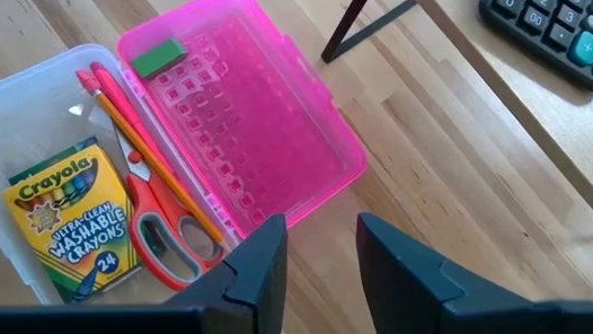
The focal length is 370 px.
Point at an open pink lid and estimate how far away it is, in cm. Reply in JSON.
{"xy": [251, 120], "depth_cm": 34.9}
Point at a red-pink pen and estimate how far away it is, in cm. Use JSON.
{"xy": [103, 84], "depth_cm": 30.6}
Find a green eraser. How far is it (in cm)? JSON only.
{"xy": [159, 58], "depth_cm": 33.6}
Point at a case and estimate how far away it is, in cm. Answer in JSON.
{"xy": [37, 108], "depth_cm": 30.3}
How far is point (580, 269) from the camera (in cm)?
40.0
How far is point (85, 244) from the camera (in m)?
0.262
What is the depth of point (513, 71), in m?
0.252
